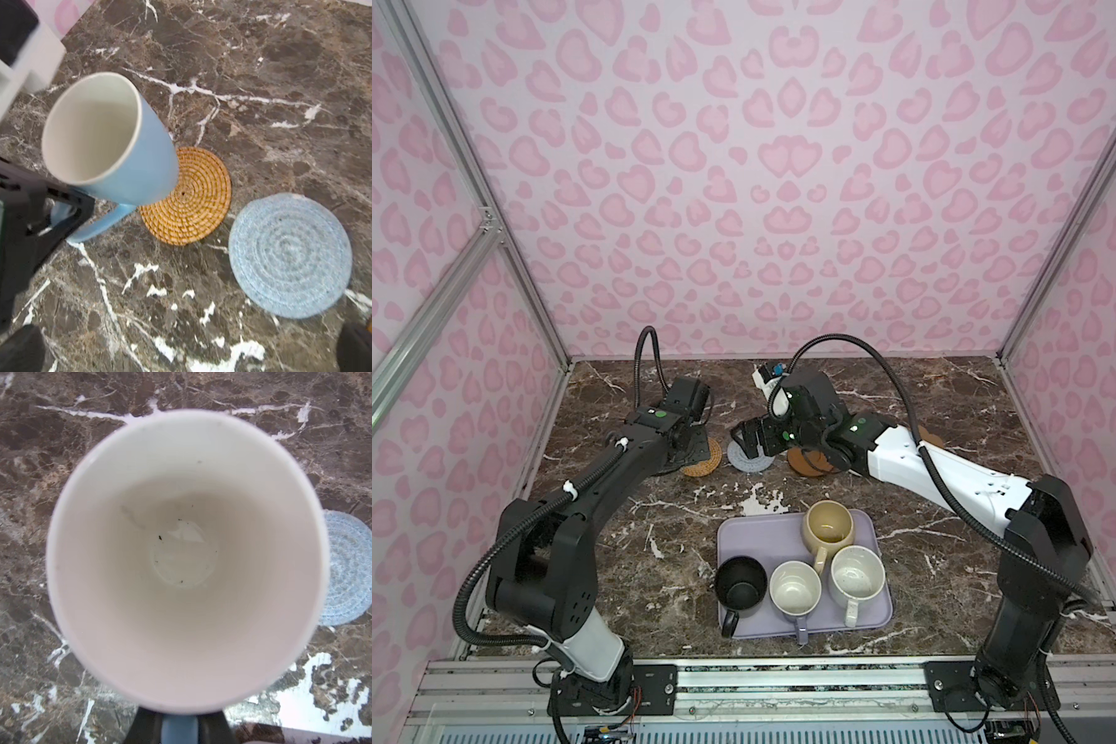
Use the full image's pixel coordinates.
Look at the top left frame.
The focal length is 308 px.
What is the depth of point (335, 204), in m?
0.293
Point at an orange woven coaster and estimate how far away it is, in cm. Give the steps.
Position in the image: (186, 195)
Edge pixels: (162, 241), (218, 157)
Size in the image = √((218 - 162)² + (241 - 157)²) = 101 px
True size ≈ 10.5 cm
Distance = focal length · true size / size in the image = 308 · 10.5 / 101 = 32.0 cm
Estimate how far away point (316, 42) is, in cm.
37.5
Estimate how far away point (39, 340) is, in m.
0.093
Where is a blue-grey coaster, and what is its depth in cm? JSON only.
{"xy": [290, 255], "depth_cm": 28.0}
